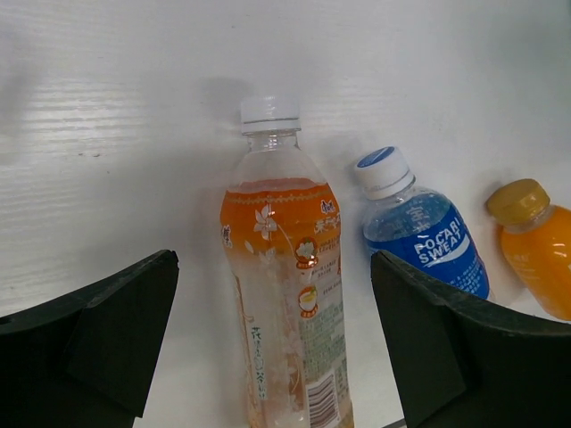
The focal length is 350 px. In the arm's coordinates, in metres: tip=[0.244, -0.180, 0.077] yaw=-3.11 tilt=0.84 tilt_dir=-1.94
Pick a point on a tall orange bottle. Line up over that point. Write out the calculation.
Tall orange bottle: pixel (283, 285)
Going straight down, the gripper lands at: (263, 250)
Offset right in the image ≈ 0.009 m
Offset up in the image ≈ -0.018 m
Image right, in the arm's axes = (cos(yaw), sin(yaw)) = (cos(-3.11), sin(-3.11)) = (-1.000, -0.032)
Image up, in the arm's axes = (-sin(yaw), cos(yaw)) = (0.032, -1.000)
Move = offset right × image right + offset up × image up = 0.009 × (-1.000, -0.032) + (-0.018) × (0.032, -1.000) = (-0.010, 0.018) m
Goal = tip + move = (0.244, -0.180) + (-0.010, 0.018) = (0.234, -0.162) m
Distance to move = √((-0.010)² + 0.018²) = 0.021 m
Lined up already (within 0.02 m)? 0.021 ≥ 0.02, so no
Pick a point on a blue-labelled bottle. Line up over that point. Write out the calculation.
Blue-labelled bottle: pixel (417, 237)
Going straight down, the gripper lands at: (263, 250)
Offset right in the image ≈ 0.097 m
Offset up in the image ≈ -0.003 m
Image right, in the arm's axes = (cos(yaw), sin(yaw)) = (cos(-3.11), sin(-3.11)) = (-1.000, -0.032)
Image up, in the arm's axes = (-sin(yaw), cos(yaw)) = (0.032, -1.000)
Move = offset right × image right + offset up × image up = 0.097 × (-1.000, -0.032) + (-0.003) × (0.032, -1.000) = (-0.097, 0.000) m
Goal = tip + move = (0.244, -0.180) + (-0.097, 0.000) = (0.147, -0.180) m
Distance to move = √((-0.097)² + 0.000²) = 0.097 m
Lined up already (within 0.02 m)? 0.097 ≥ 0.02, so no
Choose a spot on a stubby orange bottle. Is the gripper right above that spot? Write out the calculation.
Stubby orange bottle: pixel (533, 246)
Going straight down, the gripper lands at: (263, 250)
Offset right in the image ≈ 0.230 m
Offset up in the image ≈ -0.023 m
Image right, in the arm's axes = (cos(yaw), sin(yaw)) = (cos(-3.11), sin(-3.11)) = (-1.000, -0.032)
Image up, in the arm's axes = (-sin(yaw), cos(yaw)) = (0.032, -1.000)
Move = offset right × image right + offset up × image up = 0.230 × (-1.000, -0.032) + (-0.023) × (0.032, -1.000) = (-0.231, 0.016) m
Goal = tip + move = (0.244, -0.180) + (-0.231, 0.016) = (0.013, -0.164) m
Distance to move = √((-0.231)² + 0.016²) = 0.232 m
Lined up (within 0.02 m)? 0.232 ≥ 0.02, so no
